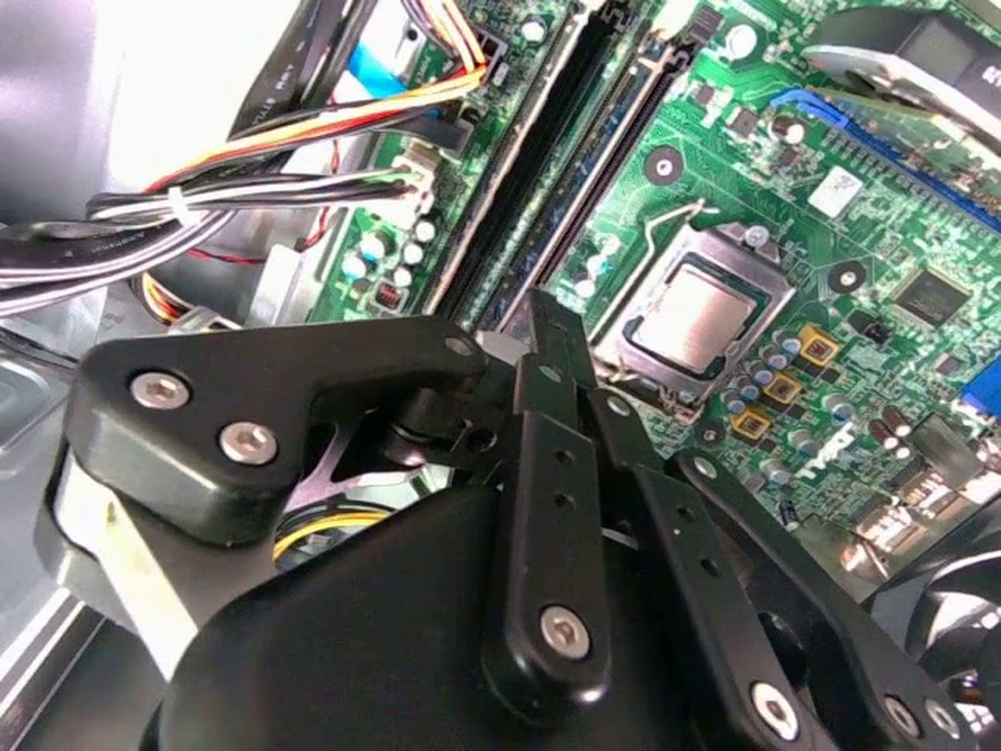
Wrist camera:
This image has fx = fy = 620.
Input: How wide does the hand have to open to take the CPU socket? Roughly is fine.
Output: 0.06 meters
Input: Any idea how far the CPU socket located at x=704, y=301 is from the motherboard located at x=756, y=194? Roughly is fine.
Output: 0.04 meters
